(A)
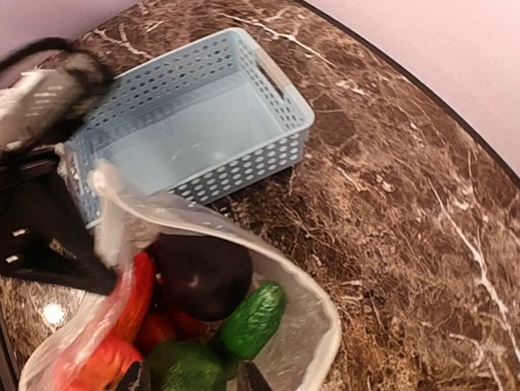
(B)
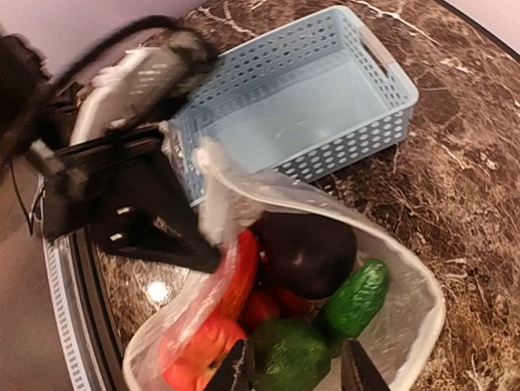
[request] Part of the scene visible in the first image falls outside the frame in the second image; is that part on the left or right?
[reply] right
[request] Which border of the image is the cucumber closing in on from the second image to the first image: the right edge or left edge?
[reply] left edge
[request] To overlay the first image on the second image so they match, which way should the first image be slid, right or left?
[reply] right
